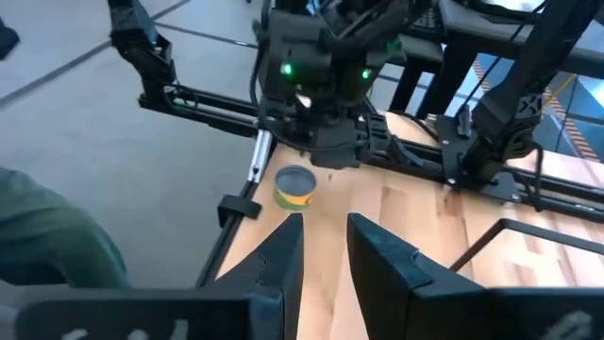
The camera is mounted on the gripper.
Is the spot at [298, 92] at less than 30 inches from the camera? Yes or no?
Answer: yes
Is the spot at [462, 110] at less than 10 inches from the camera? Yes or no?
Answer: no
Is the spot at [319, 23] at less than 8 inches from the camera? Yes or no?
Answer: no
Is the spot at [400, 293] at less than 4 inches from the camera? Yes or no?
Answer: yes
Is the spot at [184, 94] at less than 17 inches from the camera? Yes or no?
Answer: no
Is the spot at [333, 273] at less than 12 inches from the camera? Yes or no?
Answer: no
